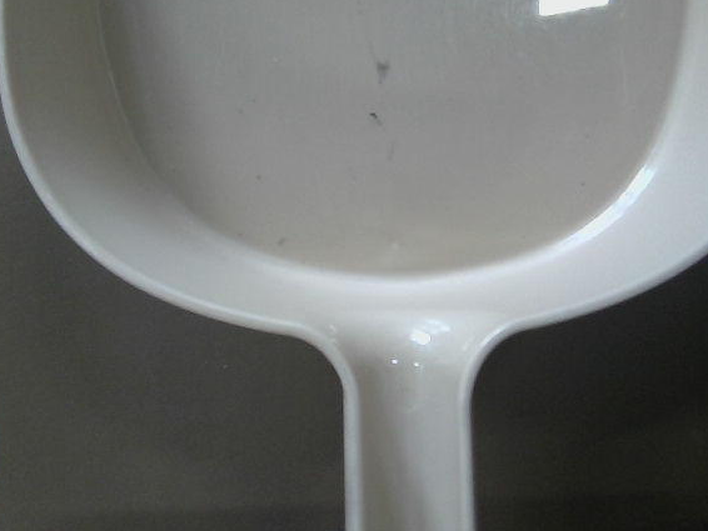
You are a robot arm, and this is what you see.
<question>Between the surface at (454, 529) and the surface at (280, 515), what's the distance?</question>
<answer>Around 14.9 cm.</answer>
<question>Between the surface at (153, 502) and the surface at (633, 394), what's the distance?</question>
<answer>Around 21.8 cm.</answer>
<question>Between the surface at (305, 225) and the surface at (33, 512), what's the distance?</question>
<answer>Around 18.8 cm.</answer>
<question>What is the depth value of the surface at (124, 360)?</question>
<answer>Around 25.6 cm.</answer>
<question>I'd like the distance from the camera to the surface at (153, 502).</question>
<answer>Around 25.8 cm.</answer>
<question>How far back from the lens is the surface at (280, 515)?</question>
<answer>Around 25.9 cm.</answer>
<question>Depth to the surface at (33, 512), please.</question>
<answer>Around 25.8 cm.</answer>
